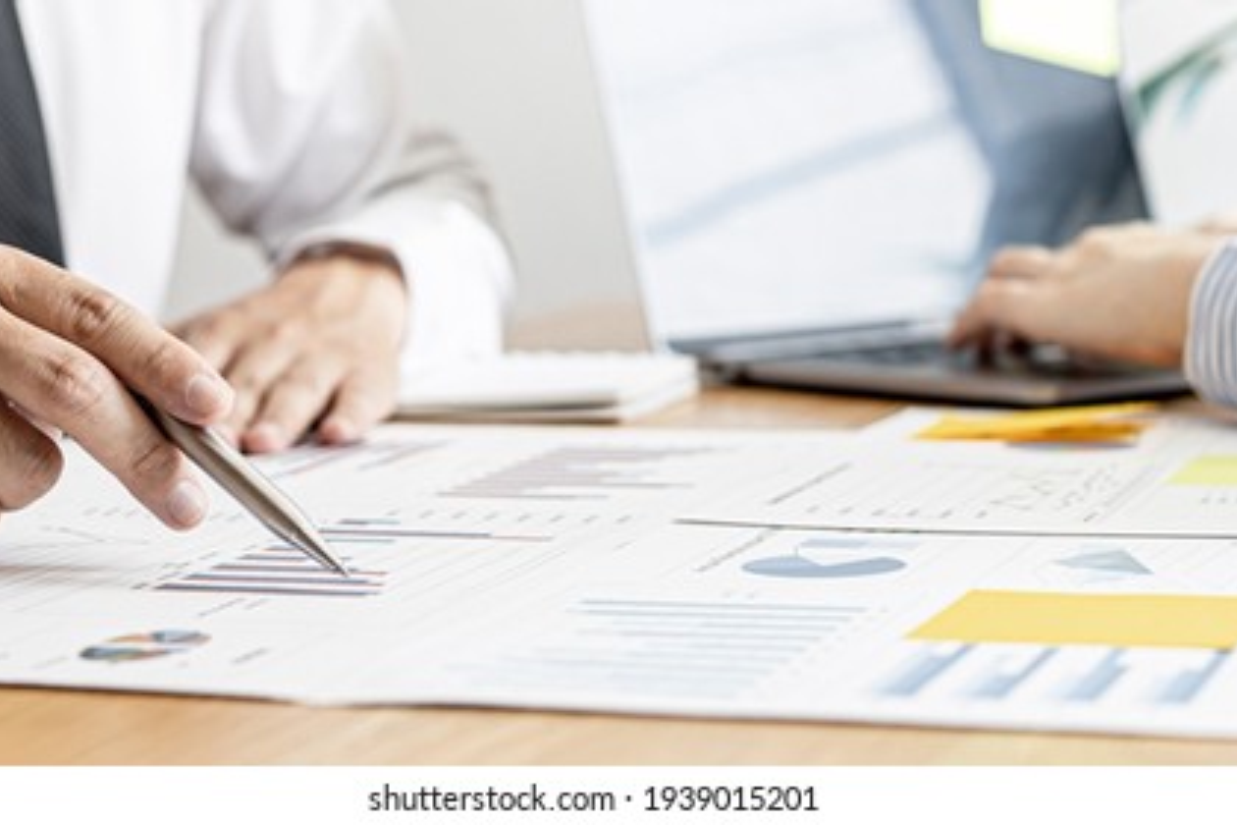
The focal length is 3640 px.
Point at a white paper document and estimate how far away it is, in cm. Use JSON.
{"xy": [564, 602], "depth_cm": 79.6}
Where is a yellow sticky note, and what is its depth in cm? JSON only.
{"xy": [1100, 620], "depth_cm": 76.7}
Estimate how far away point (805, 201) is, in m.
1.376
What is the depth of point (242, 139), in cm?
145.0
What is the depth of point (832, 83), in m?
1.399
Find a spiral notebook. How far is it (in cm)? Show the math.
Pixel: (549, 387)
Edge pixels: (399, 399), (696, 378)
Size in the image = sqrt((696 - 399)^2 + (399 - 378)^2) = 298 px
Real size: about 9.7 cm
Depth = focal length * real size / size in the image = 3640 * 9.7 / 298 = 118.5 cm
